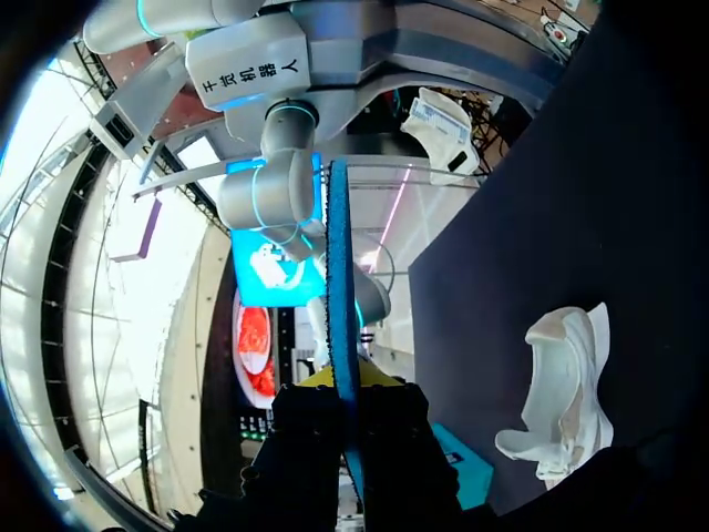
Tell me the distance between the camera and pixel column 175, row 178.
1.68m
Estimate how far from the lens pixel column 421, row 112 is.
1.14m
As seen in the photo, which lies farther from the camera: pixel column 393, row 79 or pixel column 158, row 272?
pixel column 158, row 272
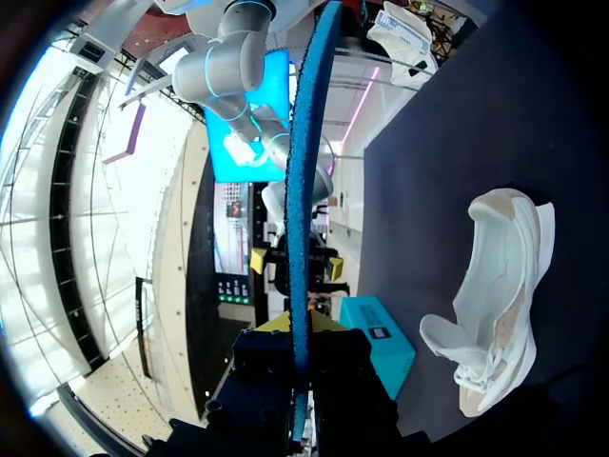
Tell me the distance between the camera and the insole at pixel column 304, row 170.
0.05m
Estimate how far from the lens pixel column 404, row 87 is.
1.01m
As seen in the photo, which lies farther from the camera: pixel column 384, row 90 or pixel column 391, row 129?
pixel column 384, row 90
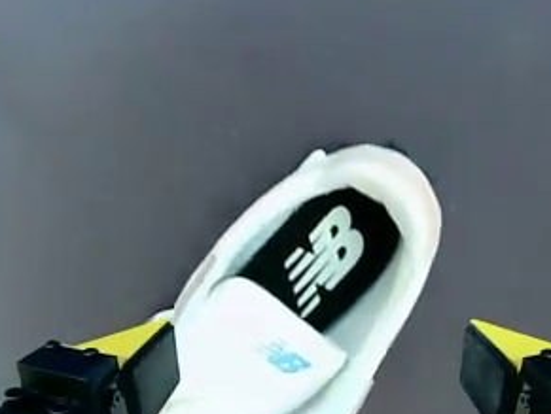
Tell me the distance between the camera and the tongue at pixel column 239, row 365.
0.16m
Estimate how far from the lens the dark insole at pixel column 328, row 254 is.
0.21m
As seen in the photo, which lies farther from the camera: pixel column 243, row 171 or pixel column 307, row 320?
pixel column 243, row 171
